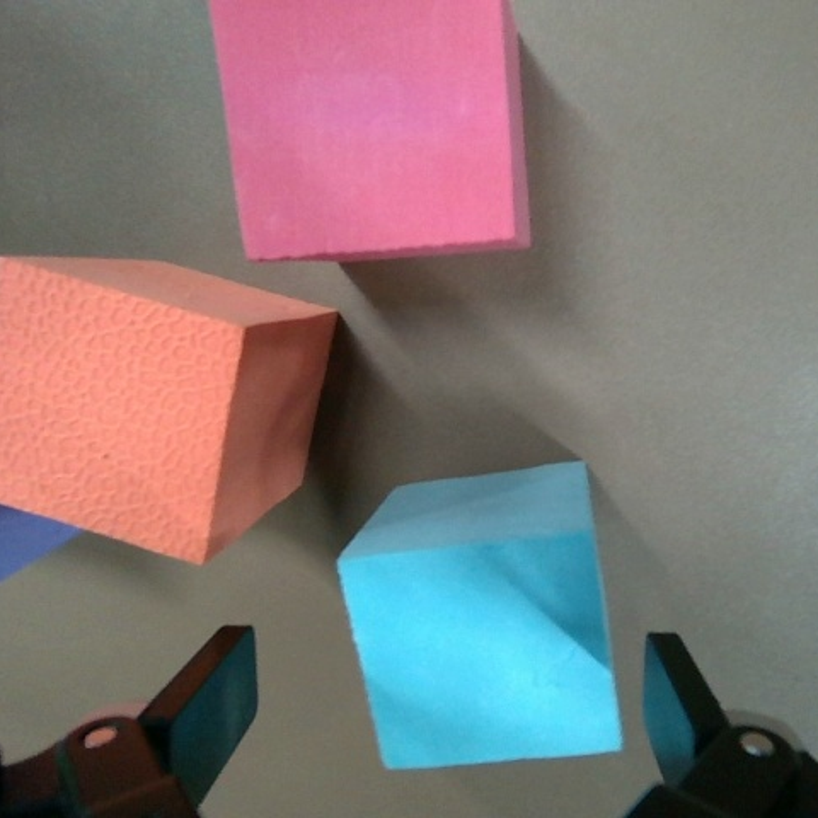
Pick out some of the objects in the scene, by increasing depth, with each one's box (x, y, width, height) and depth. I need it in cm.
1. pink cube: [210, 0, 320, 261]; 13.4 cm
2. light blue cube: [337, 462, 285, 307]; 15.4 cm

